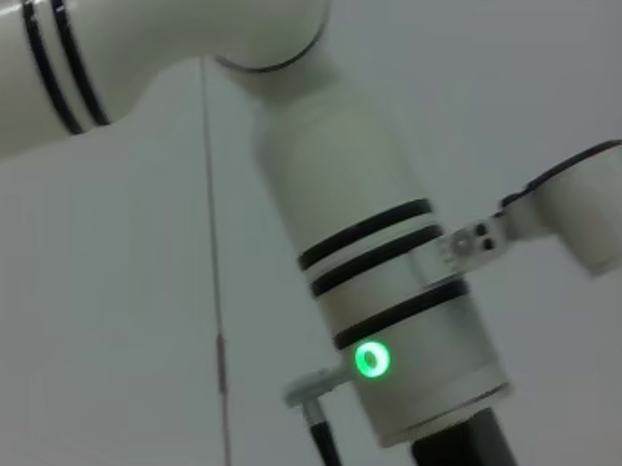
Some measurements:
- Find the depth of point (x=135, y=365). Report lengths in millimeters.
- 802 millimeters.
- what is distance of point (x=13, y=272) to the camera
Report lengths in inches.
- 31.1 inches.
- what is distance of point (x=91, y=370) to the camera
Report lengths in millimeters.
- 798 millimeters.
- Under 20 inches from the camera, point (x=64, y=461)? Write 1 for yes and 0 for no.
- 0
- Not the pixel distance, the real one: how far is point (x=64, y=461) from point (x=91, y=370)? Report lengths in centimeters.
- 7.0 centimeters.
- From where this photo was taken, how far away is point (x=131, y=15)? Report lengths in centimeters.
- 38.8 centimeters.
